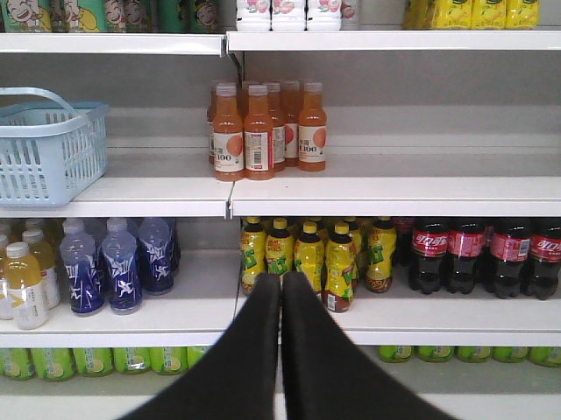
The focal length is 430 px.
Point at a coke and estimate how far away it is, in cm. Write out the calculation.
Pixel: (429, 242)
Edge pixels: (412, 253), (442, 256)
Span in the image = √((442 - 412)² + (256 - 253)²) = 30 px
Real span ≈ 6.8 cm
Distance = focal length · real span / span in the image = 430 · 6.8 / 30 = 97.5 cm
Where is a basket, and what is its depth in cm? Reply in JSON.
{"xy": [53, 146], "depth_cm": 74.2}
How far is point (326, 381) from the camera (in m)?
0.07
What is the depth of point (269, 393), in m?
0.07
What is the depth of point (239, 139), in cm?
90.5
